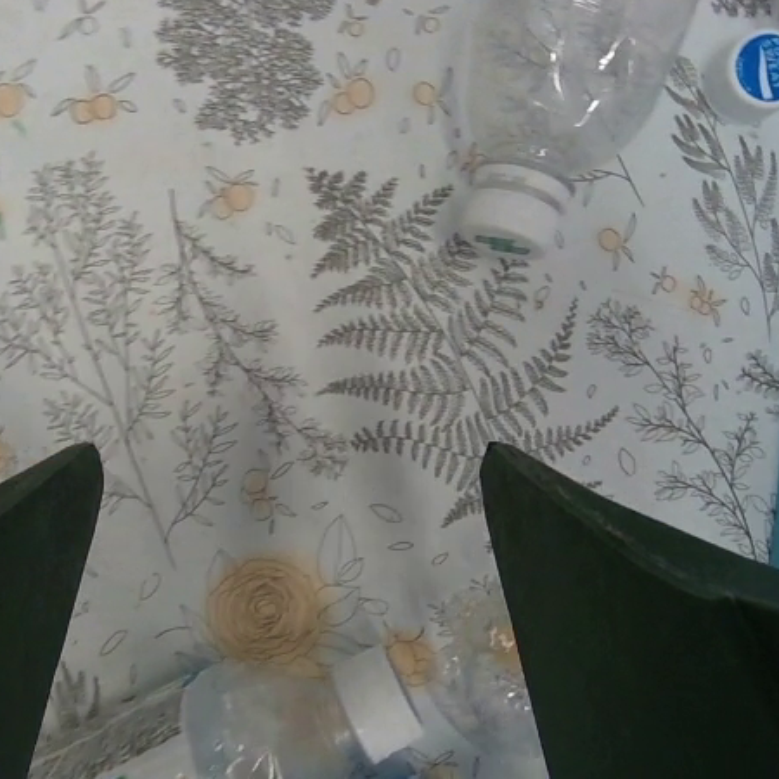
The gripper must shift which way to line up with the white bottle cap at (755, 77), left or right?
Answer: I'd say right.
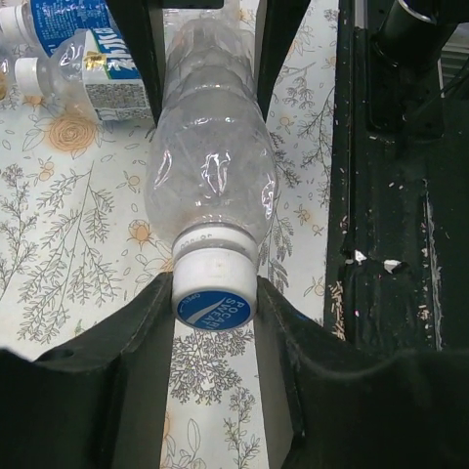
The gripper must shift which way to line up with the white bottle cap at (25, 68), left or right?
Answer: I'd say left.
